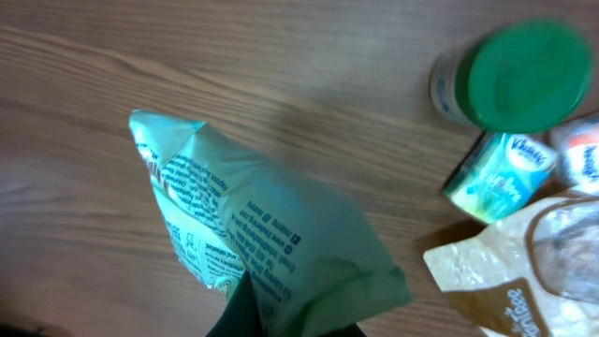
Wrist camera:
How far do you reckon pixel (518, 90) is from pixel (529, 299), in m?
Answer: 0.174 meters
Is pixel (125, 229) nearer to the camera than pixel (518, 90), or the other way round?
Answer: pixel (518, 90)
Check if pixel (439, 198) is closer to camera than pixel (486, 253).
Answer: no
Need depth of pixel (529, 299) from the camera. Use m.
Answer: 0.241 meters
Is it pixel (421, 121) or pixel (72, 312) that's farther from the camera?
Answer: pixel (72, 312)
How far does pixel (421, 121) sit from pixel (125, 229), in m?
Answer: 0.325 meters
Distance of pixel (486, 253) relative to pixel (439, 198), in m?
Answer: 0.058 meters
